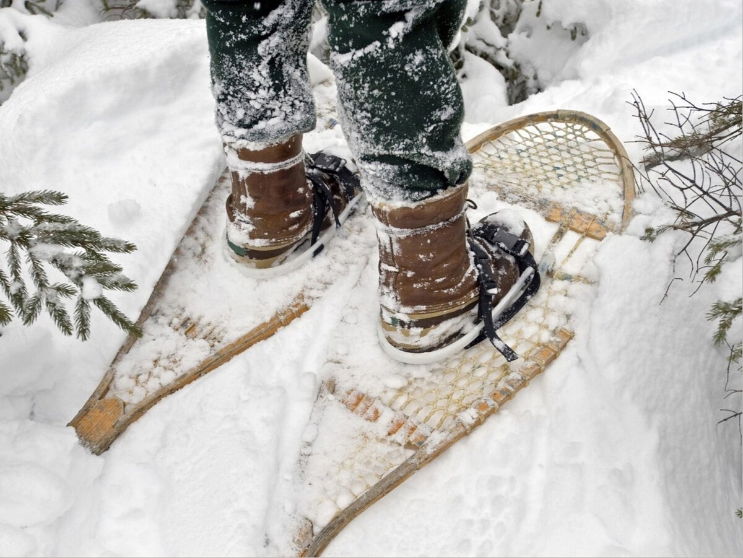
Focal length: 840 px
Question: How far is the boot sole @ (460, 340) from where the picture was taken? I need it in cm.
Answer: roughly 123 cm

Question: Could you estimate how far the brown winter boot @ (438, 272) is from the camera? I need it in cm.
Answer: roughly 117 cm

Question: The boot sole @ (460, 340) and the black binding strap @ (490, 280): distance? I need it in cm.
Answer: roughly 10 cm

Question: How far does the black binding strap @ (490, 280) lie from the point of view of this shot? I need it in cm.
Answer: roughly 122 cm

